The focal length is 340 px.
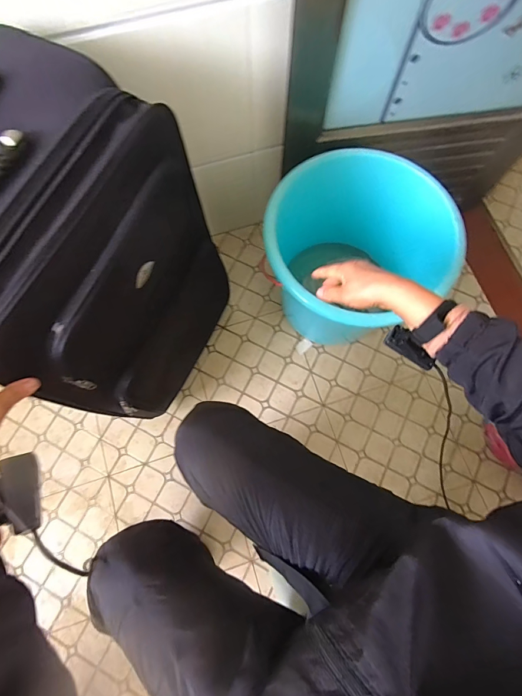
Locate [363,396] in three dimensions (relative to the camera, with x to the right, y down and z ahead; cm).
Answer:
(28.7, 13.4, 95.6)

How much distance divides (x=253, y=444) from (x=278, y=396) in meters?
0.46

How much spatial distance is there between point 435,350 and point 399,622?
0.29 m

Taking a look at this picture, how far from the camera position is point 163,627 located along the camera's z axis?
40.2cm

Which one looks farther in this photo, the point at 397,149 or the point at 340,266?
the point at 397,149

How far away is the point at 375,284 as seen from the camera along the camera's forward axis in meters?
0.45

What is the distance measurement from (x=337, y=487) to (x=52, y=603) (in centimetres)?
83.3

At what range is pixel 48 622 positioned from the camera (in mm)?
816

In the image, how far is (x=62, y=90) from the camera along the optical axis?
0.40m

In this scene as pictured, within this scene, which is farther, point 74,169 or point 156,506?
point 156,506

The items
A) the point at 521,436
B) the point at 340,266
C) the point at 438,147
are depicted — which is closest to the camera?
the point at 521,436

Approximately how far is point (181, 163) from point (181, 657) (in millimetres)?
645

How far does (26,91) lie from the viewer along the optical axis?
0.39 meters

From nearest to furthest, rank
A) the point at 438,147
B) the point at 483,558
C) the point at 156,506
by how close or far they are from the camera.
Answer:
the point at 483,558 < the point at 156,506 < the point at 438,147

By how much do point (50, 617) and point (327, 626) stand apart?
920mm

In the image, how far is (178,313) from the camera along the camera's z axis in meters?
0.65

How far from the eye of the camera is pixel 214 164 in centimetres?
86.3

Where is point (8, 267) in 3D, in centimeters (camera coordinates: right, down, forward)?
(-27.3, -8.8, 36.9)

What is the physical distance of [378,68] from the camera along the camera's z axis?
1313 millimetres

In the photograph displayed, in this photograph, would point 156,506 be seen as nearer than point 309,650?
No

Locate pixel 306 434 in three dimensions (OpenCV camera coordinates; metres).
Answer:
(0.124, 0.232, 0.929)

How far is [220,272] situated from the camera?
79.0 cm

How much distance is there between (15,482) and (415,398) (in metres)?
0.91
